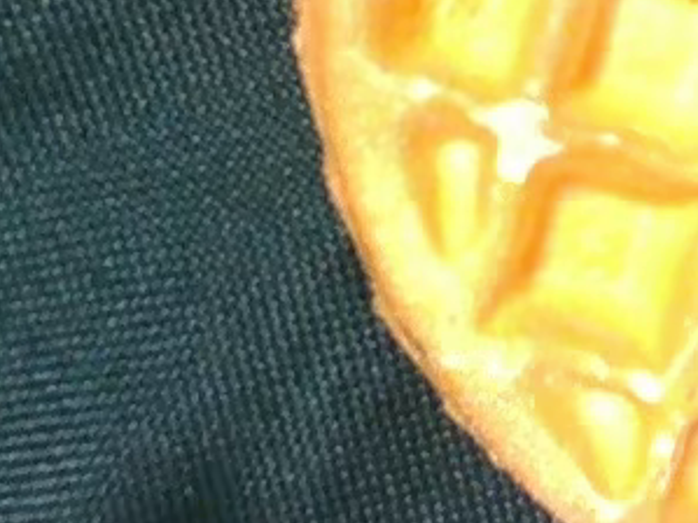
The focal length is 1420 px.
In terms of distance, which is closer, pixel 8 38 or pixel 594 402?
pixel 594 402

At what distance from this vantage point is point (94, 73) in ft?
0.583

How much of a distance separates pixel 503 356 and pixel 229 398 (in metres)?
0.049

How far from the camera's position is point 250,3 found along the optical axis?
175 millimetres

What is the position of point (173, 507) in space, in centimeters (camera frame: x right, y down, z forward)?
(-2.3, 3.2, 18.7)

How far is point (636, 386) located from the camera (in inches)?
5.80

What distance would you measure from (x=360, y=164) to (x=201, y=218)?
4.1 centimetres

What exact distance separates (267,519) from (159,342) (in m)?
0.027

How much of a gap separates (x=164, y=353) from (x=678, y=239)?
0.069 metres

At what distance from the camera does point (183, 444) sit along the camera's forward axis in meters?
0.185

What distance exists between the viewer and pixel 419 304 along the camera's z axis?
0.477ft

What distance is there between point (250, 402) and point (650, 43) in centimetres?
7.1

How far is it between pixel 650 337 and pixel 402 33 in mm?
41

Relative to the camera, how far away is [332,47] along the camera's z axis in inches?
5.58

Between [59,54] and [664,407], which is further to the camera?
[59,54]

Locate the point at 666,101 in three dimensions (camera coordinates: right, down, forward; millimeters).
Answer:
(33, -16, 145)

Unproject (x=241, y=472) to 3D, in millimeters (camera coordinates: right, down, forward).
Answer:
(-14, 27, 186)

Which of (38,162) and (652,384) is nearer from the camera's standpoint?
(652,384)

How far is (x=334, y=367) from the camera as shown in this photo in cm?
18.2

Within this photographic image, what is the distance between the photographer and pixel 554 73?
0.142m

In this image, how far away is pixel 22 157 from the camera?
0.593ft
